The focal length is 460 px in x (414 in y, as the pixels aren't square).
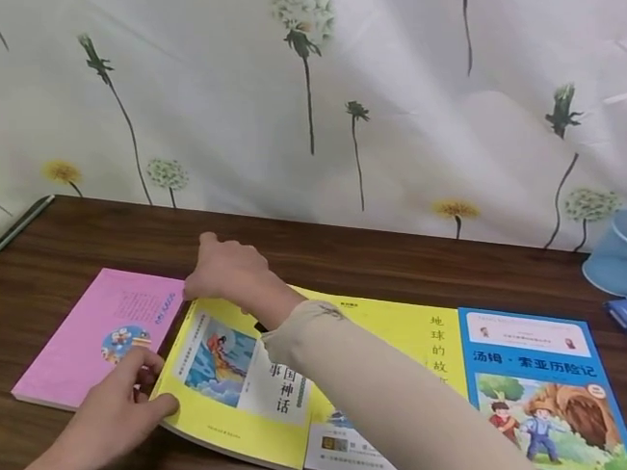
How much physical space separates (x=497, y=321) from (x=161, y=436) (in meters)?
0.423

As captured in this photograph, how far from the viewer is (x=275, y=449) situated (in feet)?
1.466

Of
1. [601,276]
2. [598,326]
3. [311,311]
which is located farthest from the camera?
[601,276]

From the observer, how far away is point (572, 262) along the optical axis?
2.338 ft

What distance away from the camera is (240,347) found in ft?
1.686

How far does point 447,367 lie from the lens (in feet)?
1.788

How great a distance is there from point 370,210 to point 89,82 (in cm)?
44.0

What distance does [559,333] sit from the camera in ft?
1.936

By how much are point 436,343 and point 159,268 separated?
1.242ft

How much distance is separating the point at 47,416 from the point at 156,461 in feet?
0.449

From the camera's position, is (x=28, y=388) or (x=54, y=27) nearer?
(x=28, y=388)

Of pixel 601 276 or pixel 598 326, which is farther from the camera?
pixel 601 276

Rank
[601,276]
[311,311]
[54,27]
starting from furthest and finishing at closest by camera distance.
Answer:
[601,276], [54,27], [311,311]

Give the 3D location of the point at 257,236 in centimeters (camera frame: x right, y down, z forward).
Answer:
(-8.9, 0.3, 72.0)

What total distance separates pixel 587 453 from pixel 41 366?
0.578 m

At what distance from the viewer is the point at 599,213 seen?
0.670 metres

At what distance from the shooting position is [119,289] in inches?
23.43

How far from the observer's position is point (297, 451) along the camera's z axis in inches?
17.92

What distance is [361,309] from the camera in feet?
1.990

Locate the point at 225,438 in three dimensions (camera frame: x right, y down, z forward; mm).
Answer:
(-84, 216, 437)

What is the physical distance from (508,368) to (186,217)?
51.5 cm

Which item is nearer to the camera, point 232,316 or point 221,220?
point 232,316

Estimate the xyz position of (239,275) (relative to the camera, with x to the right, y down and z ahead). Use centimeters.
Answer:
(-6.8, 4.1, 41.7)
